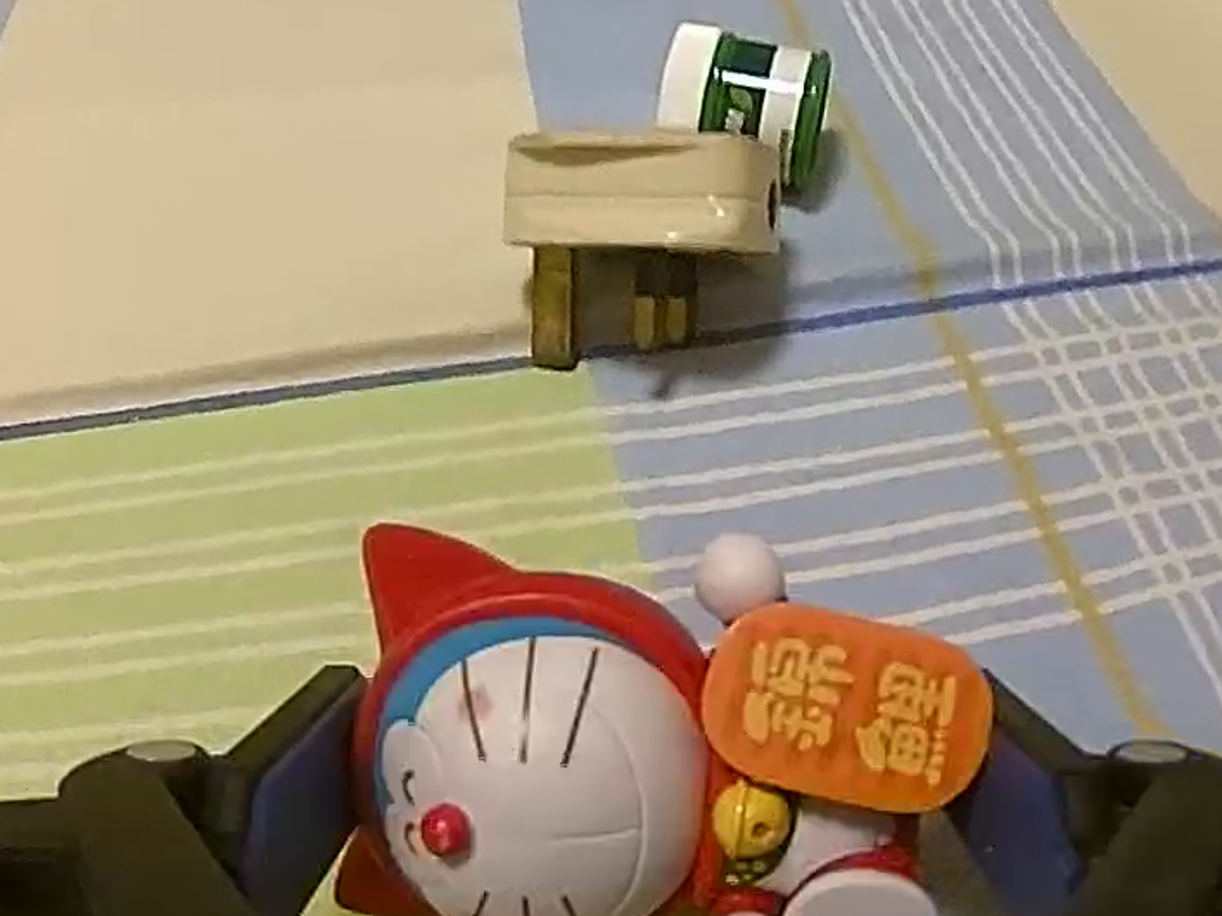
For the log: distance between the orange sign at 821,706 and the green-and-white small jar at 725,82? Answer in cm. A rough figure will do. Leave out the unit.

16

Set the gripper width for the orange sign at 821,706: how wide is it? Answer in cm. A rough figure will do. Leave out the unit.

2

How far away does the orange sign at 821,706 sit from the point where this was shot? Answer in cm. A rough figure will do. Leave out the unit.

13

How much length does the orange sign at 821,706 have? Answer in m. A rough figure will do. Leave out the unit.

0.03

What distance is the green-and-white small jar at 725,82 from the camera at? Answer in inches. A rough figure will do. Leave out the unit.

10

